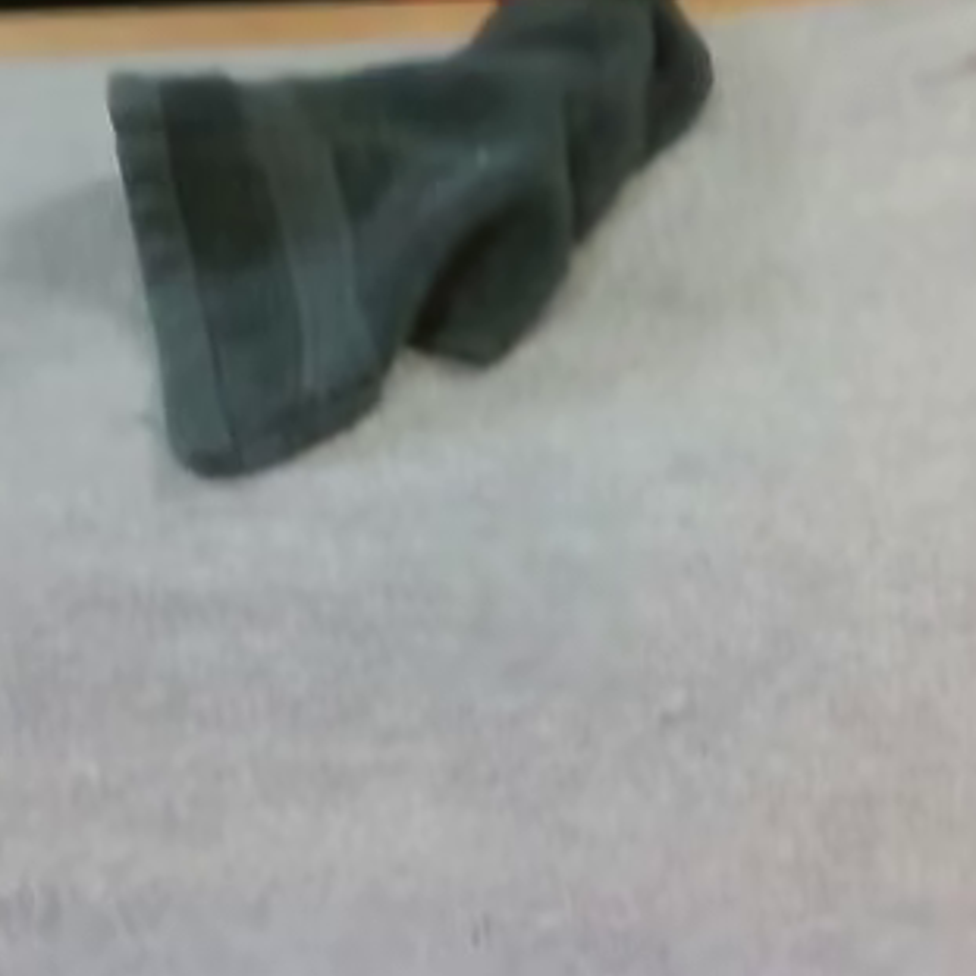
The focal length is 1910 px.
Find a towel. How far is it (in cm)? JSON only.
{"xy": [324, 221], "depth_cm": 62.4}
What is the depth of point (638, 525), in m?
0.529
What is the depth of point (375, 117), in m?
0.661
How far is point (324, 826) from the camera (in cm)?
45.7
